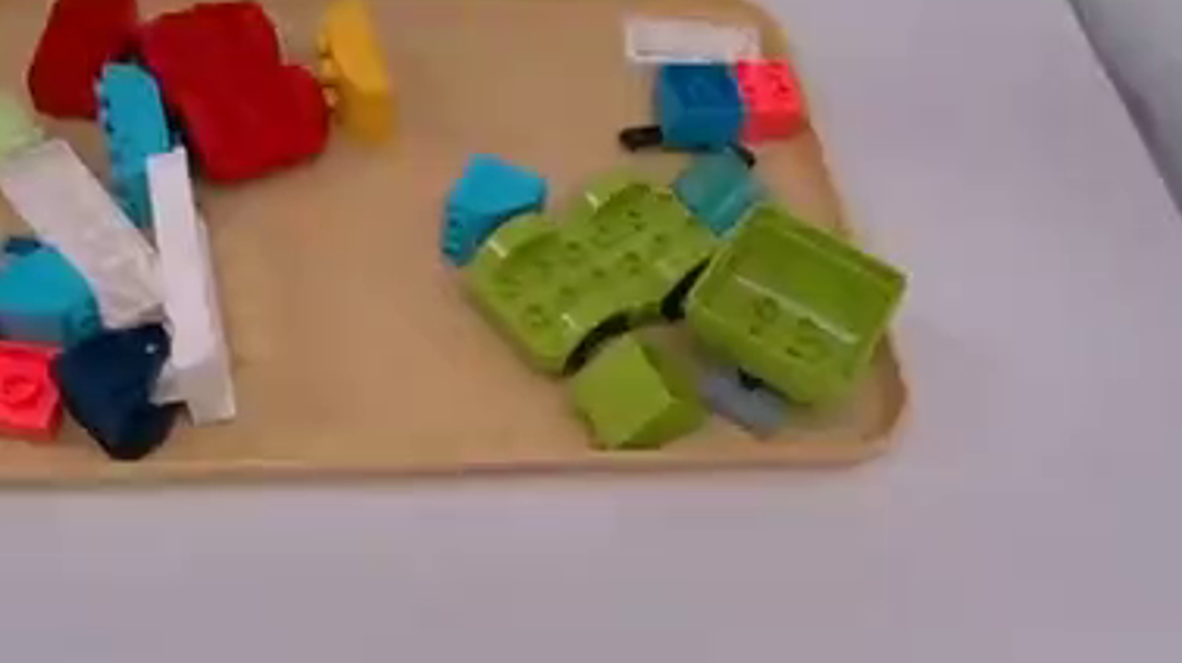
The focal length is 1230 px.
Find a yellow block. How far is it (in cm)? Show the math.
Pixel: (348, 45)
Endpoints: (331, 4), (374, 141)
Size in the image = sqrt((374 - 331)**2 + (141 - 4)**2) = 144 px
True size ~ 6.3 cm
Distance = focal length * true size / size in the image = 1230 * 6.3 / 144 = 53.8 cm
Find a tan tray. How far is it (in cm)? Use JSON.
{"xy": [370, 373], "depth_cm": 45.4}
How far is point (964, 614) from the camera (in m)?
0.422
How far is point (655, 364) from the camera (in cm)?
43.9
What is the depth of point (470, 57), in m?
0.564
